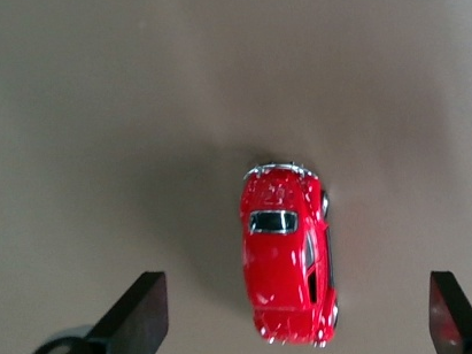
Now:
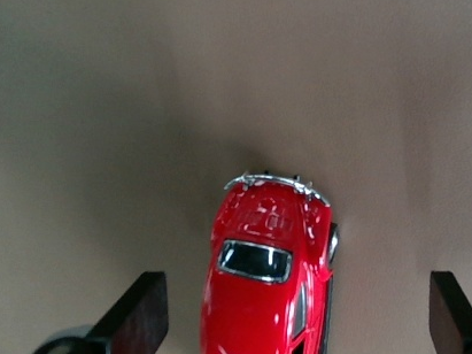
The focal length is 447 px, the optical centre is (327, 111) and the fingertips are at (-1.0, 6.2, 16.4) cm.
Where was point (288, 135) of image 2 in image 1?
[282, 132]
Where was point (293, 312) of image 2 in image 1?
[304, 252]
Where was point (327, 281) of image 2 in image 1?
[325, 229]
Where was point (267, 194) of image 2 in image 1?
[273, 177]
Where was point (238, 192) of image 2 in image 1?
[253, 179]
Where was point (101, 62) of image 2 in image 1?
[139, 101]
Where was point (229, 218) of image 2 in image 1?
[251, 198]
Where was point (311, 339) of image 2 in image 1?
[320, 270]
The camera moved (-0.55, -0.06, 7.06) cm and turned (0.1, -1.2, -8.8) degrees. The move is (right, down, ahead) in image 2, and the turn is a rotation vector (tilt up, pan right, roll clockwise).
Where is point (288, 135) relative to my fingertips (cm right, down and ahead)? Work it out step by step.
Match in image 1: (282, 132)
Lens distortion: small
With the camera's turn undone = (282, 132) rotated by (-0.1, 1.2, 8.8) degrees = (289, 126)
Shift in y = 126 − 135 = -9 px, too small to triangulate
Depth by eye ≈ 16.5 cm
Right of the camera = (x − centre x) × depth ÷ focal length = (288 − 327) × 16.5 ÷ 447 = -1.4 cm
Down from the camera = (y − centre y) × depth ÷ focal length = (135 − 111) × 16.5 ÷ 447 = 0.9 cm
Offset = (right, down, depth) − fingertips = (-1.4, 0.9, 16.5) − (-1.0, 6.2, 16.4) = (-0.4, -5.3, 0.1) cm
Would the fingertips close on that exact spot? no
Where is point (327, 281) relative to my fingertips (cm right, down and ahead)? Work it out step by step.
Match in image 1: (325, 229)
Lens distortion: small
With the camera's turn undone = (325, 229) rotated by (-0.1, 1.2, 8.8) degrees = (316, 229)
Shift in y = 229 − 281 = -52 px
Pixels from centre = 229 − 111 = 118 px
Depth = (focal length × move down − pixels from centre × move ahead) ÷ shift = (447 × (-0.06) − 118 × 7.06) ÷ (-52) = (-26.82 − 833.08) ÷ (-52) = -859.9 ÷ (-52) = 16.5 cm
Right of the camera = (x − centre x) × depth ÷ focal length = (327 − 327) × 16.5 ÷ 447 = 0.0 cm
Down from the camera = (y − centre y) × depth ÷ focal length = (281 − 111) × 16.5 ÷ 447 = 6.3 cm
Offset = (right, down, depth) − fingertips = (0.0, 6.3, 16.5) − (-1.0, 6.2, 16.4) = (1.0, 0.1, 0.1) cm
Would the fingertips close on that exact spot? yes
